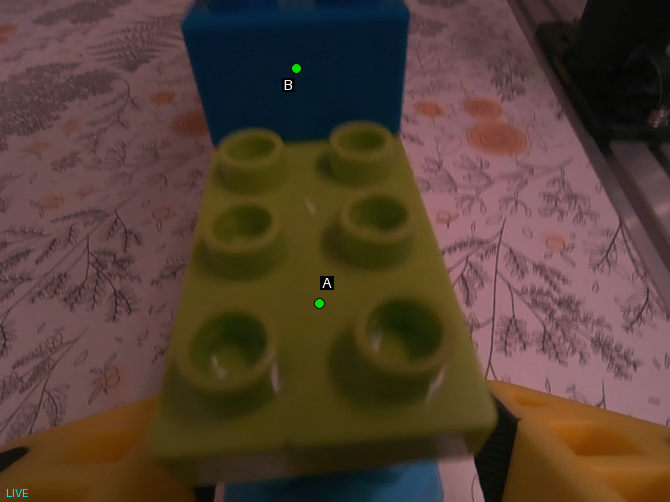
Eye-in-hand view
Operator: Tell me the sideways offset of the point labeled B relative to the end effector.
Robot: left 9 mm
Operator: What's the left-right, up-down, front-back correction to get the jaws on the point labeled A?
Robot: left 4 mm / up 42 mm / back 24 mm
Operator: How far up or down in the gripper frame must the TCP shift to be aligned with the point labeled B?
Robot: up 70 mm
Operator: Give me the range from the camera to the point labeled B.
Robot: 67 mm
